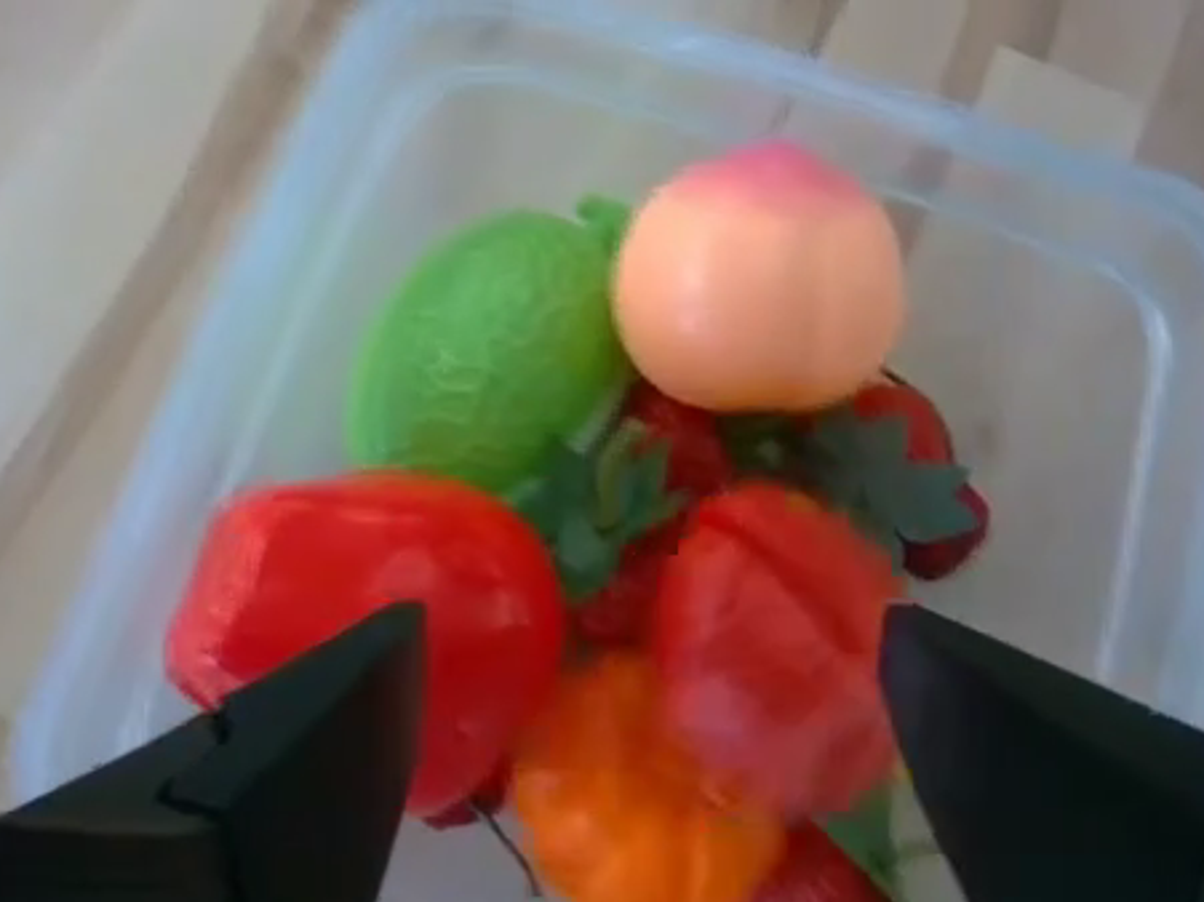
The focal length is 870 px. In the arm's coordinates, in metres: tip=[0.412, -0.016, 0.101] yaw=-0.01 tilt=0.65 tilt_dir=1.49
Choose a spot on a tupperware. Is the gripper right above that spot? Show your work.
Tupperware: at (1090, 345)
Going straight down, the gripper lands at: (619, 679)
Error right in the image: about 0.124 m
Error up in the image: about 0.086 m
Image right, in the arm's axes = (cos(yaw), sin(yaw)) = (cos(-0.01), sin(-0.01)) = (1.000, -0.010)
Image up, in the arm's axes = (-sin(yaw), cos(yaw)) = (0.010, 1.000)
Move = error right * image right + error up * image up = 0.124 * (1.000, -0.010) + 0.086 * (0.010, 1.000) = (0.125, 0.085) m
Target = tip + move = (0.412, -0.016) + (0.125, 0.085) = (0.537, 0.069) m
Distance to move = sqrt(0.125^2 + 0.085^2) = 0.151 m
Lined up (within 0.02 m)? 0.151 >= 0.02, so no
